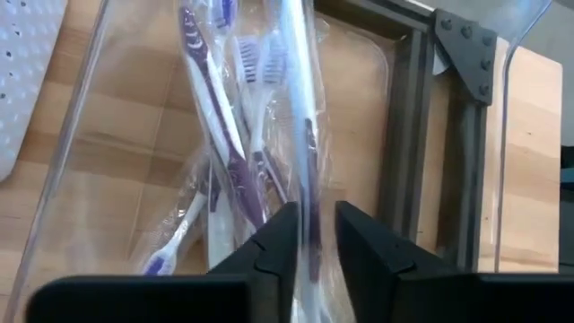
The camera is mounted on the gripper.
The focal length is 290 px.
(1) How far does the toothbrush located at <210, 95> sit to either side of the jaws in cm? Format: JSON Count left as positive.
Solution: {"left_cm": 5.0}
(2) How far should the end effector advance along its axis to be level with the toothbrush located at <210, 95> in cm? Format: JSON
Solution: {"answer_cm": 4.6}
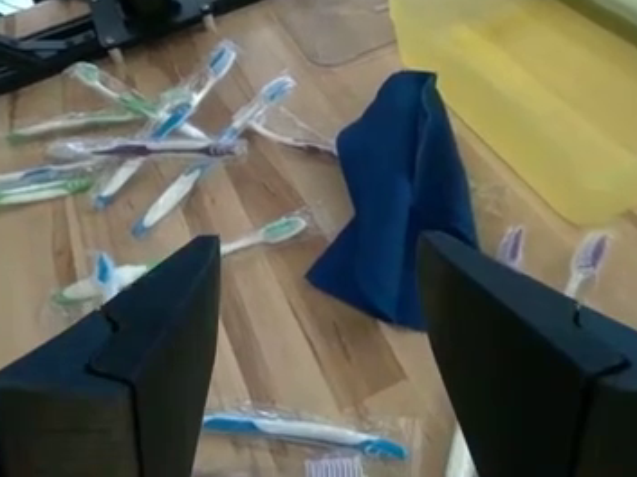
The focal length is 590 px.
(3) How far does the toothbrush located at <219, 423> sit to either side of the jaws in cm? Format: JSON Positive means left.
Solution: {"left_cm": 4.1}
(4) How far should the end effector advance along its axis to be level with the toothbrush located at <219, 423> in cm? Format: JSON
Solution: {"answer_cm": 15.6}
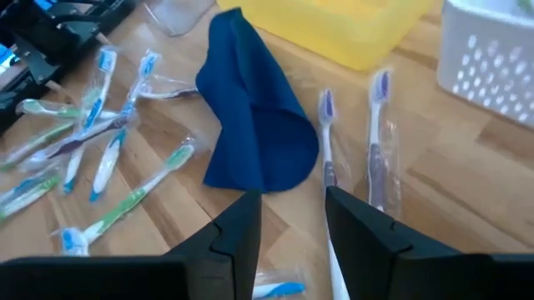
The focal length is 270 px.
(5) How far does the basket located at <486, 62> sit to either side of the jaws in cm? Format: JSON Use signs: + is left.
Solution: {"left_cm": -11.9}
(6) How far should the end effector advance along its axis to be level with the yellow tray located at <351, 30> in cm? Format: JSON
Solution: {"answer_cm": 13.9}
